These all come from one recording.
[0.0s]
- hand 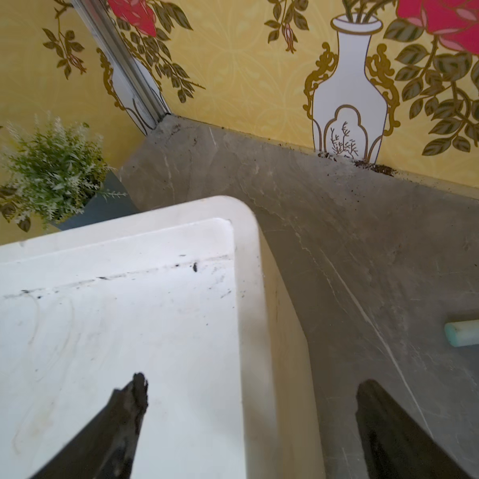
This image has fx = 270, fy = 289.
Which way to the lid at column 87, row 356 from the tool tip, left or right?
Looks like left.
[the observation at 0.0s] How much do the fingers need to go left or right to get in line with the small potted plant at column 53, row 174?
262 mm to the left, approximately.
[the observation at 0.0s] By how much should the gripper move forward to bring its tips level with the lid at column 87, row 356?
61 mm or so.
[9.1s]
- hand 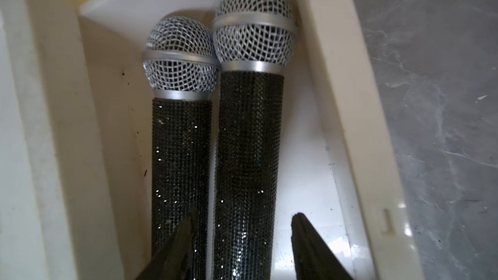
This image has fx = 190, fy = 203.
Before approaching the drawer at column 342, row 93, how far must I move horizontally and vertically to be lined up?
The move is 39 mm to the right and 62 mm up.
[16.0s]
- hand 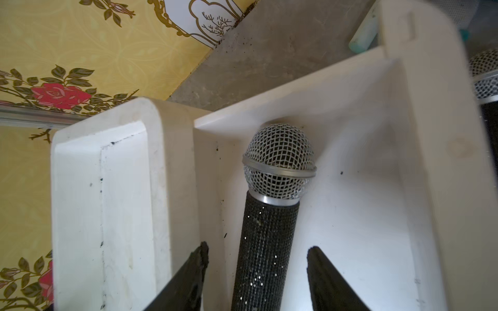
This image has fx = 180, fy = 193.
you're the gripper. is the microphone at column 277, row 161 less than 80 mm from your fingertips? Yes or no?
yes
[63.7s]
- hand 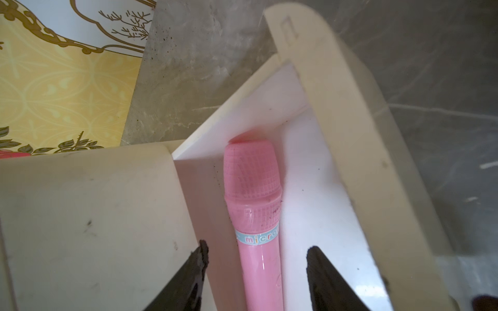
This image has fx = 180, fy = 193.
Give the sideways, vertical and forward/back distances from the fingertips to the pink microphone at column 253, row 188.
The fingertips need to go 0 mm to the left, 8 mm up and 47 mm forward.
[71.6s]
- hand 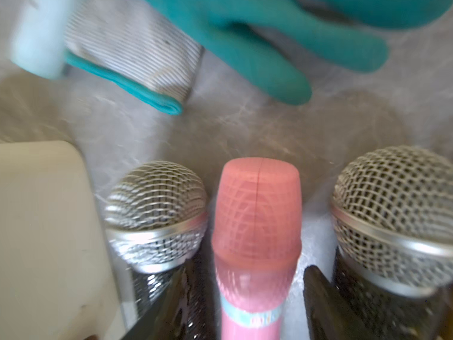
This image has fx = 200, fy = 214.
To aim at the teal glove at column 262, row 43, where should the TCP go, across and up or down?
That's 8 mm to the right and 92 mm up.
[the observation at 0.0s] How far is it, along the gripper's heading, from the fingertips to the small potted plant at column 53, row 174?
295 mm ahead.
